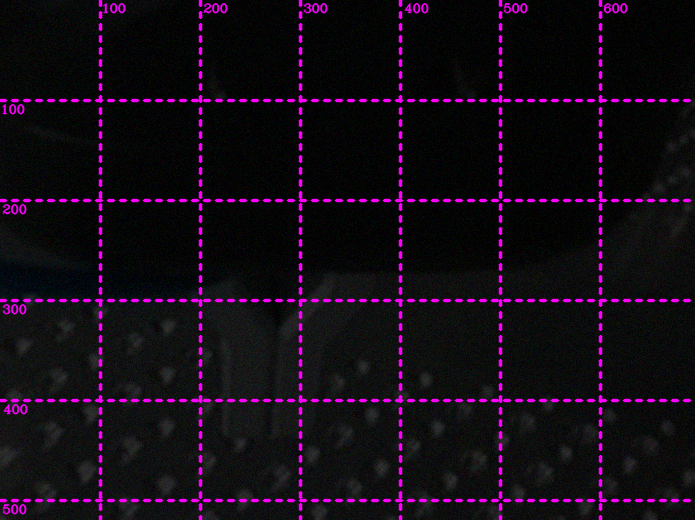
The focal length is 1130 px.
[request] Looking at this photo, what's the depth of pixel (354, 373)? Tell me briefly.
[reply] About 13.0 in from the camera.
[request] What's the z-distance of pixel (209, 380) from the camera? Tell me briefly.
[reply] Depth: 12.0 in.
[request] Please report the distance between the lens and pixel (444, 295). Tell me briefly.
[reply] About 14.9 in.
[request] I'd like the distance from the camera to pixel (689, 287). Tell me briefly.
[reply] 17.3 in or so.
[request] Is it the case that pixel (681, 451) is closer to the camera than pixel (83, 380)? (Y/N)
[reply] N
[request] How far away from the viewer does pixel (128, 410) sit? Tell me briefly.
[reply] About 11.2 in from the camera.
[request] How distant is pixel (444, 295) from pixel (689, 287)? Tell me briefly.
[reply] Around 4.4 in.
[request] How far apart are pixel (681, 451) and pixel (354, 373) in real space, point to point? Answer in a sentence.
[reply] My estimate is 4.1 in.
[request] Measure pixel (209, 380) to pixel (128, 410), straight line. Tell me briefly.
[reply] Straight line: 1.1 in.
